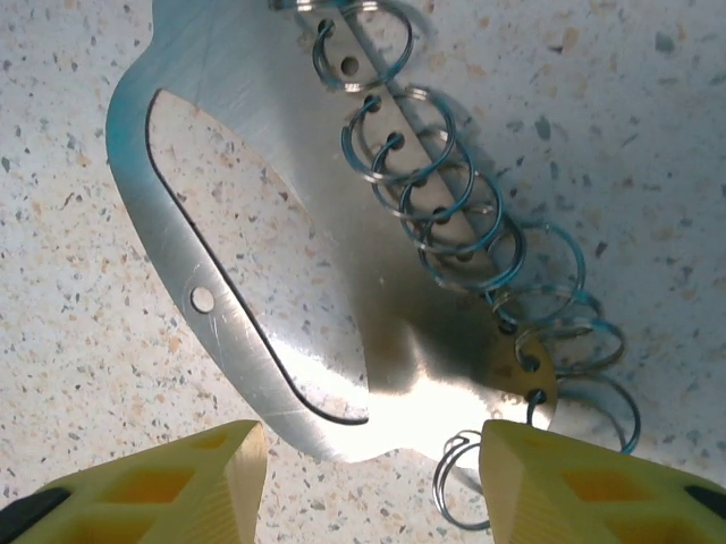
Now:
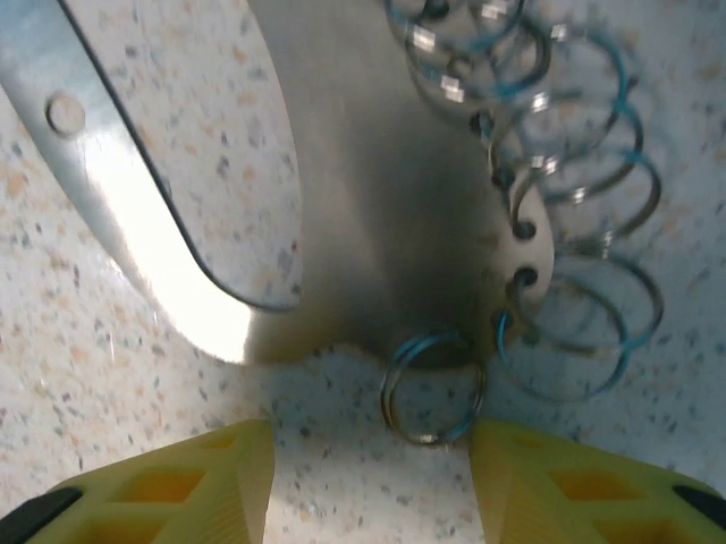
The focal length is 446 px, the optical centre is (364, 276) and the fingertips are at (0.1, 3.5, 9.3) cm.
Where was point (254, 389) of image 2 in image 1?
[344, 480]
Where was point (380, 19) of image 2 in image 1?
[401, 230]
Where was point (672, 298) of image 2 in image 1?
[668, 406]
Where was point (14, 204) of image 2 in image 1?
[173, 357]
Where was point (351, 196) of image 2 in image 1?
[398, 342]
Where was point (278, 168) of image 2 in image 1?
[344, 324]
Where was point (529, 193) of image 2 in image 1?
[529, 337]
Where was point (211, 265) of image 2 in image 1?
[304, 394]
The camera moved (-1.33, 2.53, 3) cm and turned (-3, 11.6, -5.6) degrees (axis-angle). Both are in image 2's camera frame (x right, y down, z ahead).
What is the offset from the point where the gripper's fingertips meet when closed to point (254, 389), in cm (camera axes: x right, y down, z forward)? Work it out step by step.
Match in image 1: (344, 480)
Lens distortion: small
Corrected for the turn = (344, 480) rotated by (3, -11.6, 5.6) degrees = (234, 451)
Parallax in y = 451 - 389 = 62 px
Pixels from centre = 451 - 276 = 175 px
Depth = (focal length * move down - pixels from centre * move ahead) / parallax = (446 * 2.53 - 175 * 3) / 62 = (1128.38 - 525) / 62 = 603.38 / 62 = 9.7 cm
Right of the camera = (x - centre x) * depth / focal length = (254 - 364) * 9.7 / 446 = -2.4 cm
Down from the camera = (y - centre y) * depth / focal length = (389 - 276) * 9.7 / 446 = 2.5 cm
From the fingertips = (right, down, depth) - fingertips = (-2.4, 2.5, 9.7) - (0.1, 3.5, 9.3) = (-2.5, -1.0, 0.4) cm
If I closed now, would that point be between the fingertips? maybe
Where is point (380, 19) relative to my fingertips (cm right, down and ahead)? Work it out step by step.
Match in image 1: (401, 230)
Lens distortion: small
Corrected for the turn = (401, 230) rotated by (3, -11.6, 5.6) degrees = (316, 205)
Parallax in y = 205 - 19 = 186 px
Pixels from centre = 205 - 276 = -71 px
Depth = (focal length * move down - pixels from centre * move ahead) / parallax = (446 * 2.53 - (-71) * 3) / 186 = (1128.38 - (-213)) / 186 = 1341.38 / 186 = 7.2 cm
Right of the camera = (x - centre x) * depth / focal length = (380 - 364) * 7.2 / 446 = 0.3 cm
Down from the camera = (y - centre y) * depth / focal length = (19 - 276) * 7.2 / 446 = -4.1 cm
From the fingertips = (right, down, depth) - fingertips = (0.3, -4.1, 7.2) - (0.1, 3.5, 9.3) = (0.2, -7.6, -2.1) cm
If I closed now, would that point be between the fingertips? no
